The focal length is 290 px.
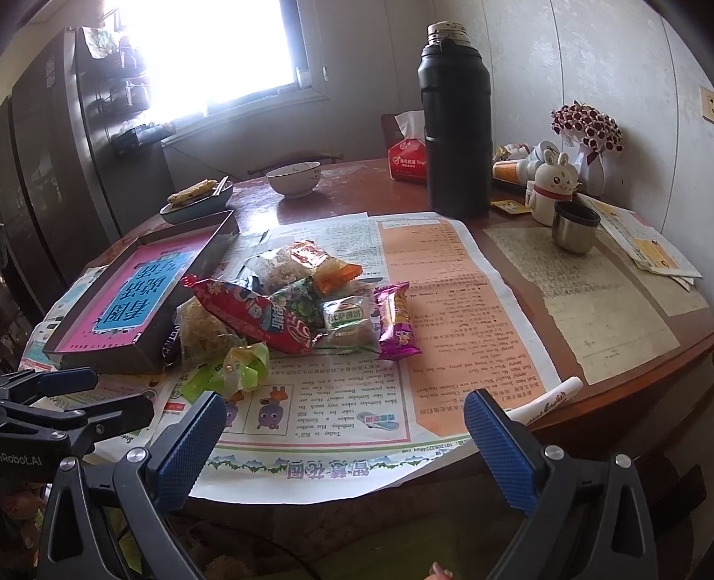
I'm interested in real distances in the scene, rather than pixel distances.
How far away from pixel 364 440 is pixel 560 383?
146 mm

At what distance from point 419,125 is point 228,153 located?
3.849 feet

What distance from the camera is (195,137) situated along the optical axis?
46.76 inches

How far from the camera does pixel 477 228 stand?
1.196 ft

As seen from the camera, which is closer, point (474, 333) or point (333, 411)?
point (333, 411)

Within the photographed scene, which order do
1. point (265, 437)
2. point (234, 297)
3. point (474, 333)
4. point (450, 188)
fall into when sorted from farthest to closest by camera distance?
point (450, 188) > point (474, 333) > point (234, 297) > point (265, 437)

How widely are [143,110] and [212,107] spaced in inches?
16.03

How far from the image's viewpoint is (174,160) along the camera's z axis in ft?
3.99

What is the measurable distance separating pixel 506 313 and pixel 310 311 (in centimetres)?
16.8

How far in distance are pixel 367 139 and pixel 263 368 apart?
143.4 cm

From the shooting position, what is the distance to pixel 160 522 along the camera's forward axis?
0.116 feet

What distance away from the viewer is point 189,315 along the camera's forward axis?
204 mm

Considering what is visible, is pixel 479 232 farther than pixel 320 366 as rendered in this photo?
Yes

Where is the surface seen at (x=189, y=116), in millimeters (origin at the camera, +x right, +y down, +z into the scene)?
(-876, -949, 1132)

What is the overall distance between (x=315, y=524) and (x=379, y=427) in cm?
18.7

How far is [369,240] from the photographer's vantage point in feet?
1.15

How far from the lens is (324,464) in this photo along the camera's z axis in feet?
0.46

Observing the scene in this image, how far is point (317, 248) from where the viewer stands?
0.30 meters

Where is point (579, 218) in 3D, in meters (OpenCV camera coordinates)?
(0.268, -0.092, 0.262)

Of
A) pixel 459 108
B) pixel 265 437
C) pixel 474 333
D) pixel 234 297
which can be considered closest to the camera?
pixel 265 437

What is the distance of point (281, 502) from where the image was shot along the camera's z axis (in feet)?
0.38

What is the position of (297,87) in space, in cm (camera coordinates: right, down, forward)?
(-29.1, -105.3, 118.7)

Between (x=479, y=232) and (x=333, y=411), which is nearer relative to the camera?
(x=333, y=411)
